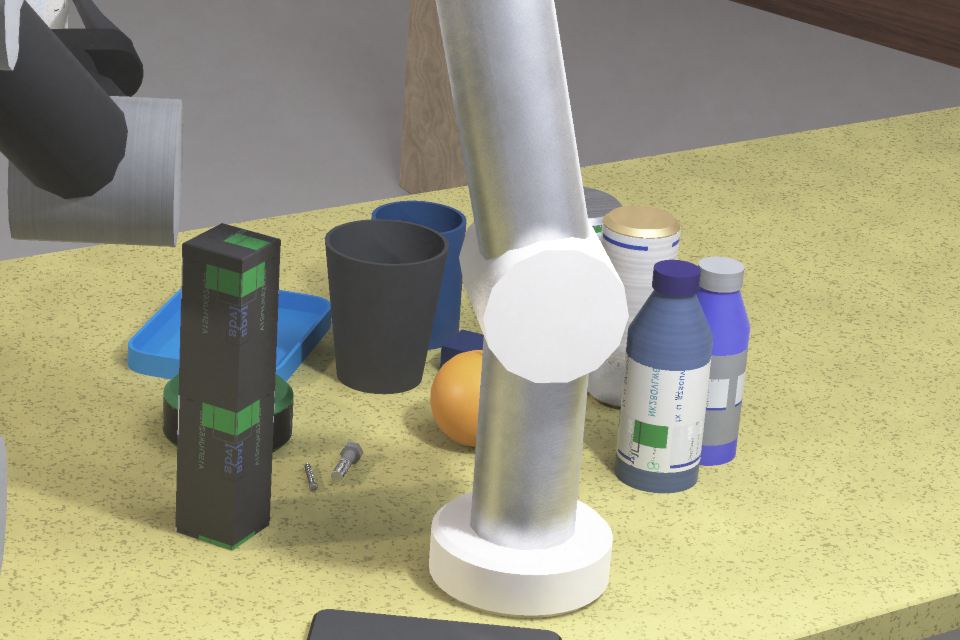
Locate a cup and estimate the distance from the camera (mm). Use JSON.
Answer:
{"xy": [383, 301], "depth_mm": 1824}

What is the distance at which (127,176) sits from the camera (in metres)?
1.506

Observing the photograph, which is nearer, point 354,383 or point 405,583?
point 405,583

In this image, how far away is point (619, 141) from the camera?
439.8cm

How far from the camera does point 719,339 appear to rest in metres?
1.755

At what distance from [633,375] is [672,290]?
6.3cm

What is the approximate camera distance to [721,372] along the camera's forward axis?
176.5 centimetres

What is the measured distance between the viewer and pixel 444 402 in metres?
1.768

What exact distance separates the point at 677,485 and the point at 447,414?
157 millimetres

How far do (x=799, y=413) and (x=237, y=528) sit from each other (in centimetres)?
44.4

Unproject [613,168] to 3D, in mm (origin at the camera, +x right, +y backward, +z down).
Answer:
(114, -2313, -129)

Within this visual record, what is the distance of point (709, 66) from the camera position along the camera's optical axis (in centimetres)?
480.0

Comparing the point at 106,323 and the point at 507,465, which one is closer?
the point at 507,465

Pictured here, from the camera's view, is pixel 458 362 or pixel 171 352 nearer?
pixel 458 362

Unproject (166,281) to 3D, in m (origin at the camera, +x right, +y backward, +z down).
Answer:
(-0.234, -2.020, -0.029)

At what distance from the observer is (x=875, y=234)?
2208mm

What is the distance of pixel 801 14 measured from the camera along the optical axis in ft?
16.696

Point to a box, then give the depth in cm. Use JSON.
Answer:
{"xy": [227, 384], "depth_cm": 160.0}

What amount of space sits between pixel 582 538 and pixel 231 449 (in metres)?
0.216
